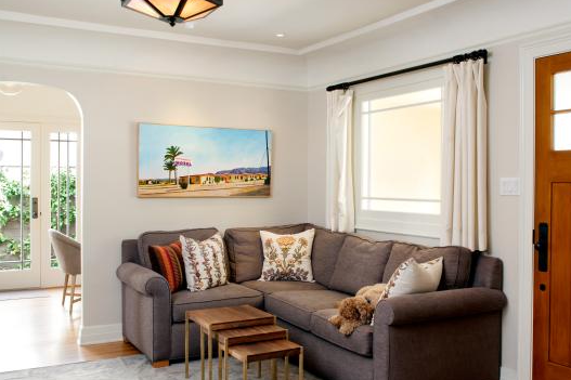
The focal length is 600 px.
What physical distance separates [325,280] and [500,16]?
2.57 meters

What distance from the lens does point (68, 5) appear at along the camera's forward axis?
452 cm

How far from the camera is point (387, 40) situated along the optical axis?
5.04 metres

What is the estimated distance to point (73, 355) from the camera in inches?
191

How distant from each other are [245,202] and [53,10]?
2400 millimetres

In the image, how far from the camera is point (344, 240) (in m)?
5.25

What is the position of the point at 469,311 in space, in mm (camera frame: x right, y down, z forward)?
(1164, 767, 3737)

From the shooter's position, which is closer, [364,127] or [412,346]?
[412,346]

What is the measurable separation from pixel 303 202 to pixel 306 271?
3.48 feet

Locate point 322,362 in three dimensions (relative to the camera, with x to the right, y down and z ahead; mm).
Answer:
(253, 1174, 4091)

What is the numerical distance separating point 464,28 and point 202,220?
9.65 feet

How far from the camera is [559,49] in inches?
142

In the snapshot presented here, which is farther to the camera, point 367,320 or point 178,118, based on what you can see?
point 178,118

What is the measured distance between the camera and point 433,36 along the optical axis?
14.9 feet

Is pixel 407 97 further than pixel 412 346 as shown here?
Yes

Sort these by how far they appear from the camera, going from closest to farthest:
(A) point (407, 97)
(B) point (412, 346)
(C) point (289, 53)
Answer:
(B) point (412, 346)
(A) point (407, 97)
(C) point (289, 53)

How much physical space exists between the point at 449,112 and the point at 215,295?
2273mm

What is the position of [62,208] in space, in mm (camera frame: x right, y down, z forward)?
(-2878, 238, 7945)

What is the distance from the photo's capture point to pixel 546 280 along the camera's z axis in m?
3.69

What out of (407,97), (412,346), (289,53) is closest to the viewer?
(412,346)

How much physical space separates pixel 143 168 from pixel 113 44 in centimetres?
110

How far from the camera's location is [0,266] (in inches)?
302

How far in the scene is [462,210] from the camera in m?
4.14
